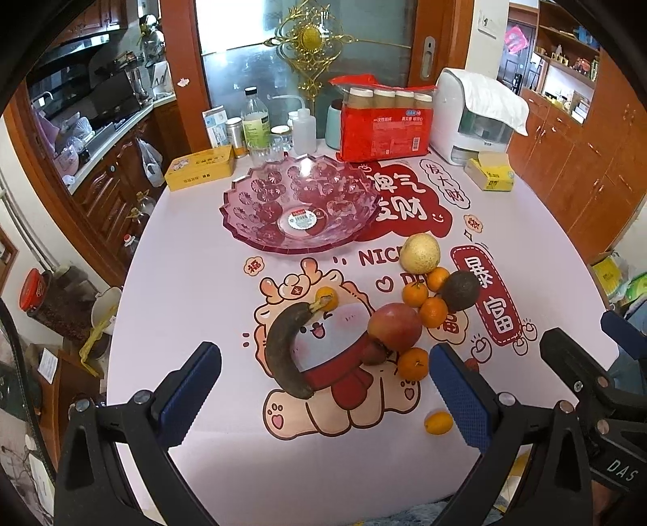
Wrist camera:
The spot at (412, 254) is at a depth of 0.349 metres.
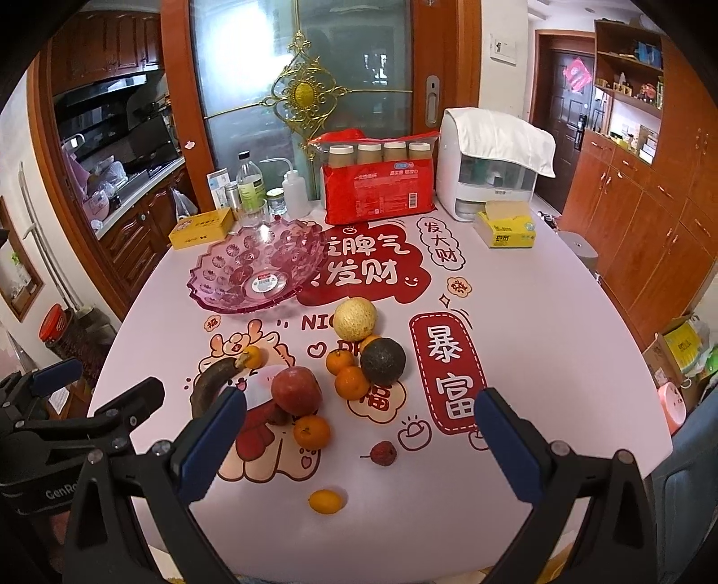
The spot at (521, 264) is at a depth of 0.540 metres.
